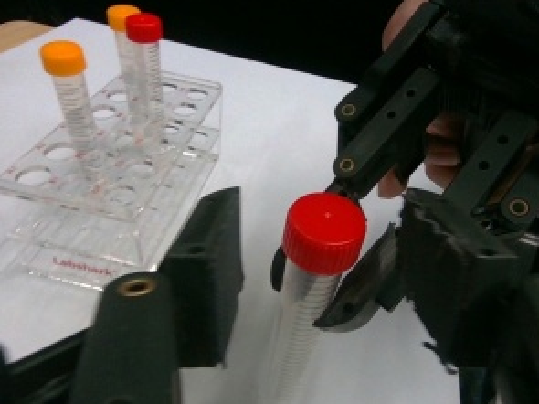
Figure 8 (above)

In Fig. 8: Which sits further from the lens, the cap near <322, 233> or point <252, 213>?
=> point <252, 213>
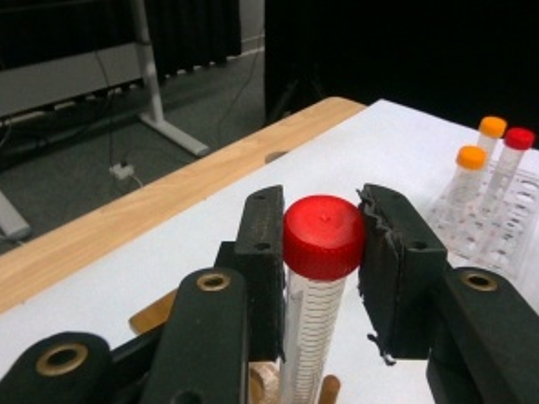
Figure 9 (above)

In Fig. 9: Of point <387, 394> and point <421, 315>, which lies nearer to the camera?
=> point <421, 315>
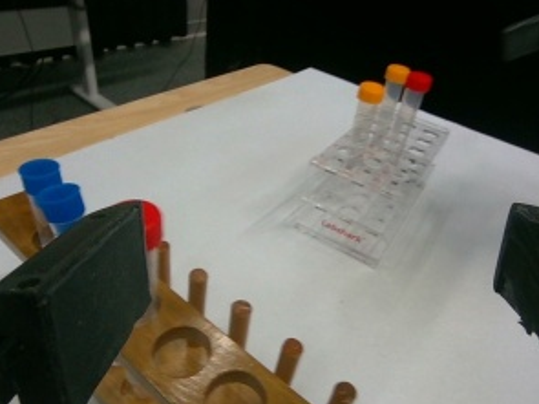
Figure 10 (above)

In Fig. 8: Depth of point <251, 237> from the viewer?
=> 29.3 cm
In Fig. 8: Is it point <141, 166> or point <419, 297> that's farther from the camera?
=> point <141, 166>
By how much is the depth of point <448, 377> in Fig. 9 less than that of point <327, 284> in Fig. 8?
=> 4.0 cm
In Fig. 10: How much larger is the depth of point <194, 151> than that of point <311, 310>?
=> 15.3 cm
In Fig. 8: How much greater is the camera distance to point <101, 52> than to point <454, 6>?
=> 35.1 cm
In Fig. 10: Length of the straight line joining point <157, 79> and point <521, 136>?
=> 180.9 cm
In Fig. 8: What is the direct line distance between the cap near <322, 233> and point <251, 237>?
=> 19.8 cm
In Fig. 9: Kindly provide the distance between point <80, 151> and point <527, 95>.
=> 166.7 cm
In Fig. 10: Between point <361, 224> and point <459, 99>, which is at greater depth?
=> point <459, 99>
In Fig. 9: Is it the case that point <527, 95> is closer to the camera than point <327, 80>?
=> yes
